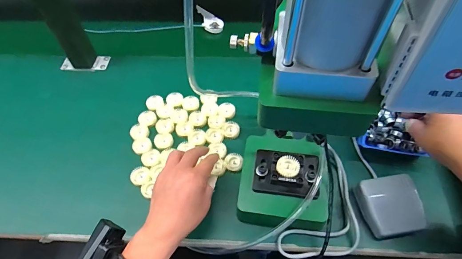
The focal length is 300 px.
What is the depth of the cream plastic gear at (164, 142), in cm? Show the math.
Endpoints: (153, 141), (173, 141)
Real span: about 3.6 cm
Apparent span = 173 - 153 = 20 px
Depth = focal length * real span / apparent span = 300 * 3.6 / 20 = 54.0 cm
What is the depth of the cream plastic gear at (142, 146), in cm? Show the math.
Endpoints: (132, 149), (151, 142)
Real span: about 3.6 cm
Apparent span = sqrt((151 - 132)^2 + (149 - 142)^2) = 20 px
Depth = focal length * real span / apparent span = 300 * 3.6 / 20 = 54.0 cm
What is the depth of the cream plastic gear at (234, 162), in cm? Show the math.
Endpoints: (233, 152), (233, 171)
Real span: about 3.2 cm
Apparent span = 171 - 152 = 19 px
Depth = focal length * real span / apparent span = 300 * 3.2 / 19 = 50.5 cm
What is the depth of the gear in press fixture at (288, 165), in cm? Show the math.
Endpoints: (275, 166), (300, 166)
Real span: about 3.5 cm
Apparent span = 300 - 275 = 25 px
Depth = focal length * real span / apparent span = 300 * 3.5 / 25 = 42.0 cm
